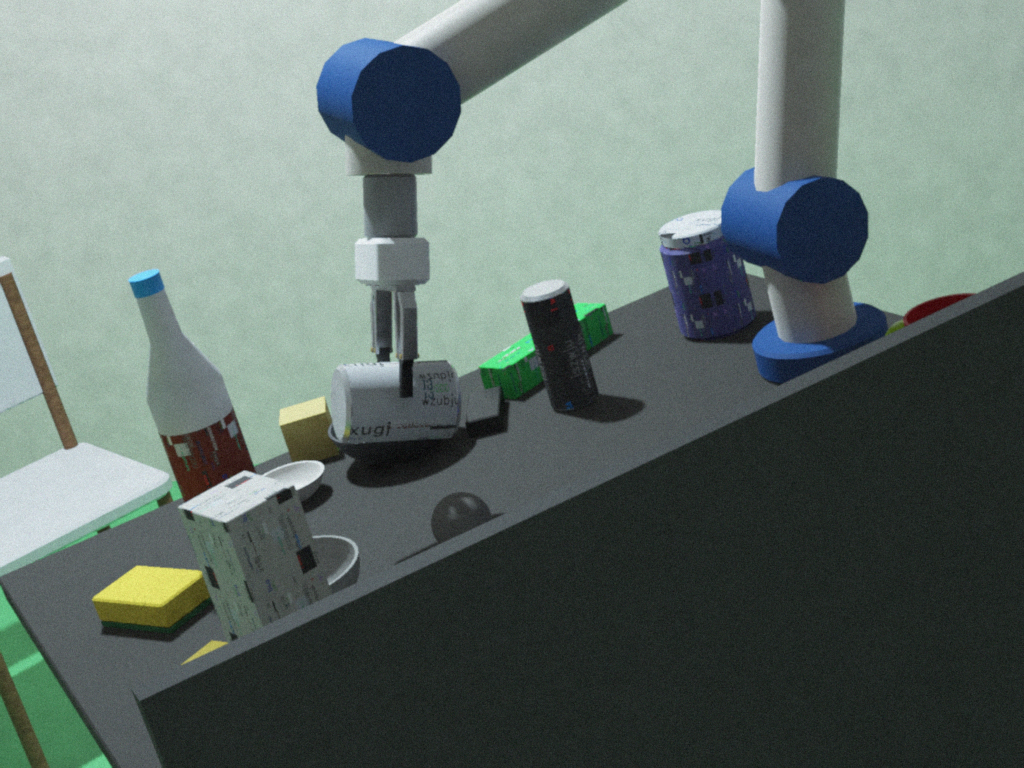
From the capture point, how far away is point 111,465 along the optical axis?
11.185ft

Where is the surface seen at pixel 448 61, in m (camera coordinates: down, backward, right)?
(-0.294, -1.688, -0.058)

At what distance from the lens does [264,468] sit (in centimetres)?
206.3

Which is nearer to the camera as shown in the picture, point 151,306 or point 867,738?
point 867,738

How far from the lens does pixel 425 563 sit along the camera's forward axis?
1.105m

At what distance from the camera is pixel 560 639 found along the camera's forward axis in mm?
1152

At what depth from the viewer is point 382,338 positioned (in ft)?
5.821

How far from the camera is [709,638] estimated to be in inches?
47.31

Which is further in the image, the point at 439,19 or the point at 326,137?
the point at 326,137

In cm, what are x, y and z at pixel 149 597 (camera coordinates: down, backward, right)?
(20.0, -173.6, -34.0)

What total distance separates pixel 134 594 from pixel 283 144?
8.542 feet

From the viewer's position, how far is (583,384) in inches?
77.01

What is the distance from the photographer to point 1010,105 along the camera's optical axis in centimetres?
400.0

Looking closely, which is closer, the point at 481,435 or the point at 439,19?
the point at 439,19

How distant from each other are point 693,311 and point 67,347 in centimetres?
278.1

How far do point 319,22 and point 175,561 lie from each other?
2447 mm

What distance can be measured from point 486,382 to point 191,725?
3.412 feet
